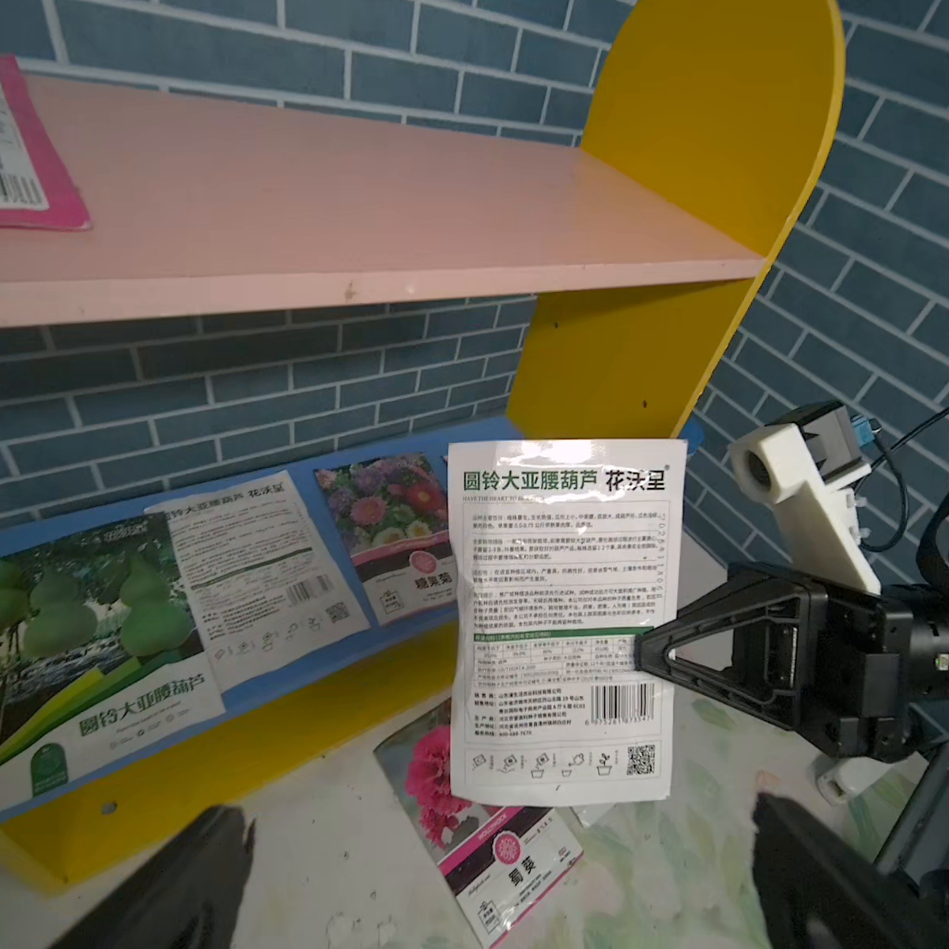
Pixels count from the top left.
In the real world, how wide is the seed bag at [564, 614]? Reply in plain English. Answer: Roughly 100 mm.
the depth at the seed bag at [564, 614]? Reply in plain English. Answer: About 247 mm from the camera.
